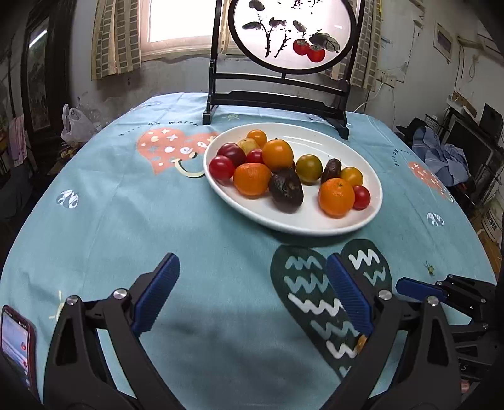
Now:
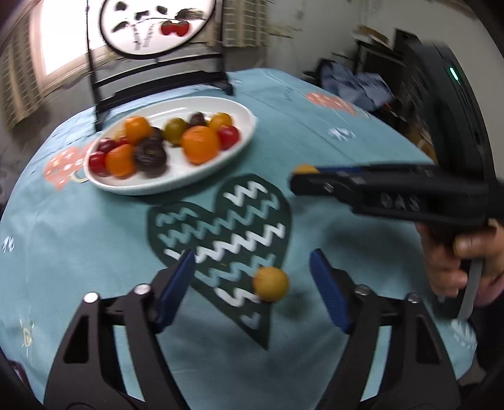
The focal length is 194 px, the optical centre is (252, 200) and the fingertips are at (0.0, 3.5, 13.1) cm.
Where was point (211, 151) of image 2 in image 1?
[346, 209]
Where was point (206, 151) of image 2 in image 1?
[342, 207]
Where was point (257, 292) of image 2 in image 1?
[357, 350]
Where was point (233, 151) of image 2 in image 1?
[367, 218]
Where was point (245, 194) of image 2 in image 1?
[364, 260]
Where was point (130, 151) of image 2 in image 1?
[267, 175]
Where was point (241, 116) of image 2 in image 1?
[369, 178]
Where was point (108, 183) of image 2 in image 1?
[230, 196]
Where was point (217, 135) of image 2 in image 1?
[353, 194]
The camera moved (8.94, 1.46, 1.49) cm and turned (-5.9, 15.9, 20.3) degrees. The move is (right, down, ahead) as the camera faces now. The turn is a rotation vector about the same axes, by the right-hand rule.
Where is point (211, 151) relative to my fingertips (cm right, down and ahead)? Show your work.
Match in image 1: (346, 209)
Lens distortion: too large to triangulate
Depth: about 21.2 cm
Right of the camera: about -4.6 cm
Down from the camera: about -5.5 cm
Offset = (right, down, depth) - fingertips = (-4.6, -5.5, 21.2) - (0.0, 3.5, 13.1) = (-4.6, -9.0, 8.1) cm
Between the fingers? no
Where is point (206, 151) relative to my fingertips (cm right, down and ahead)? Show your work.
Match in image 1: (342, 207)
Lens distortion: too large to triangulate
Depth: about 20.8 cm
Right of the camera: about -5.1 cm
Down from the camera: about -5.4 cm
Offset = (right, down, depth) - fingertips = (-5.1, -5.4, 20.8) - (0.0, 3.5, 13.1) = (-5.1, -8.9, 7.7) cm
Between the fingers? no
